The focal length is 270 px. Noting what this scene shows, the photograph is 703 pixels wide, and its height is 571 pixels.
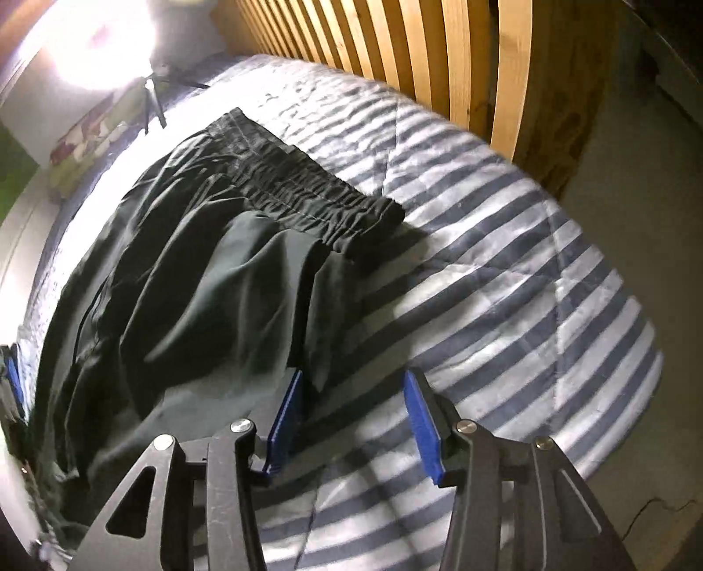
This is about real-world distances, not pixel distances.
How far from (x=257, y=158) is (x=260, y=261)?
0.105m

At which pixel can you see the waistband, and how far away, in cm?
(317, 198), 15.8 cm

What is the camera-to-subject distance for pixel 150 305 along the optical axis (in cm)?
14.5

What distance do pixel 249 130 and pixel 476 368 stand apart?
10.52 inches

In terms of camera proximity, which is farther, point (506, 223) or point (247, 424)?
point (506, 223)

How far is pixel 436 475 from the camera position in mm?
63

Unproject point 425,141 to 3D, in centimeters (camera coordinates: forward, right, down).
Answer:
(17.3, 5.6, -12.0)

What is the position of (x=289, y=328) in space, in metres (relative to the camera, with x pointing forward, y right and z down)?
(0.121, -0.028, 0.013)

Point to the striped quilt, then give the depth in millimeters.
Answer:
(527, 286), 118 millimeters

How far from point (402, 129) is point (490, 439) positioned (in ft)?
0.710

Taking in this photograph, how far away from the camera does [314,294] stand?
122 millimetres

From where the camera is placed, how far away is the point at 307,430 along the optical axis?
0.388 feet

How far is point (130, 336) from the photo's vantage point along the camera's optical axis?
139 millimetres

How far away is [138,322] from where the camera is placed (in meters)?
0.141

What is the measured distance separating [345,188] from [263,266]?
0.072 meters

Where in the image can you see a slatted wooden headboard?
(418, 53)

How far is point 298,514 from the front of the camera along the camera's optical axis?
10.3 cm

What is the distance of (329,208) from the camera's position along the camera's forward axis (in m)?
0.150

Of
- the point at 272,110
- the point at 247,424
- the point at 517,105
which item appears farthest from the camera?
the point at 272,110

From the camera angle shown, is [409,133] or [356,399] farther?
[409,133]
